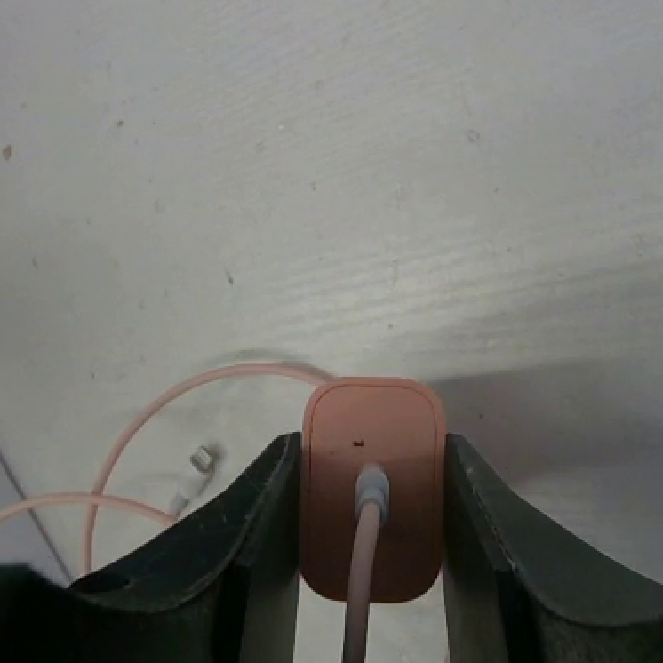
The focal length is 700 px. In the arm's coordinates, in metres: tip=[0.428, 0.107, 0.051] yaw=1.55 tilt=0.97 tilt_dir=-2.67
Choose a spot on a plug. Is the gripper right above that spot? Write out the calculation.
Plug: pixel (370, 464)
Going straight down, the gripper lands at: (372, 452)
Error right in the image ≈ 0.006 m
Error up in the image ≈ 0.000 m
Image right, in the arm's axes = (cos(yaw), sin(yaw)) = (cos(1.55), sin(1.55)) = (0.021, 1.000)
Image up, in the arm's axes = (-sin(yaw), cos(yaw)) = (-1.000, 0.021)
Move = error right * image right + error up * image up = 0.006 * (0.021, 1.000) + 0.000 * (-1.000, 0.021) = (0.000, 0.006) m
Target = tip + move = (0.428, 0.107) + (0.000, 0.006) = (0.428, 0.113) m
Length of the move = sqrt(0.000^2 + 0.006^2) = 0.006 m
Lined up (within 0.02 m)? 0.006 < 0.02, so yes
